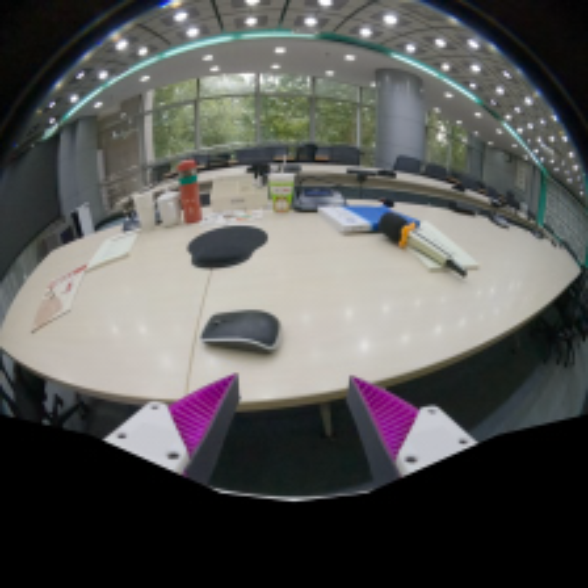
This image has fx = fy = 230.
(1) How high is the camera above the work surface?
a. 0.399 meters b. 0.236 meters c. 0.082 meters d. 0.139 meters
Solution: b
